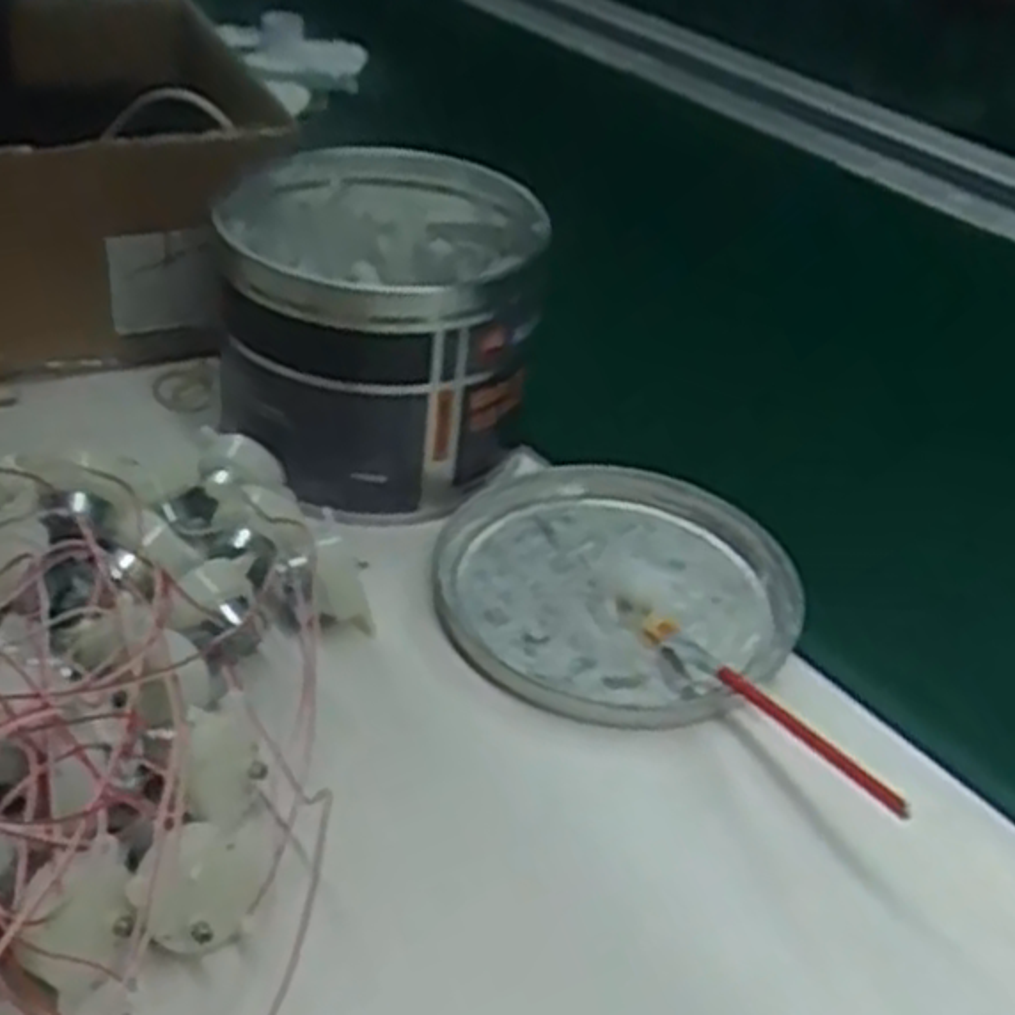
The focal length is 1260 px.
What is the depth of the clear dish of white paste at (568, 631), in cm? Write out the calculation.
Endpoints: (433, 601), (805, 601)
True size: about 13.8 cm
Size in the image = 805 - 433 = 372 px
Distance from the camera = focal length * true size / size in the image = 1260 * 13.8 / 372 = 46.7 cm
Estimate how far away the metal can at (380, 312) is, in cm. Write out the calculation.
Endpoints: (380, 146), (380, 520)
True size: about 15.2 cm
Size in the image = 520 - 146 = 374 px
Distance from the camera = focal length * true size / size in the image = 1260 * 15.2 / 374 = 51.2 cm
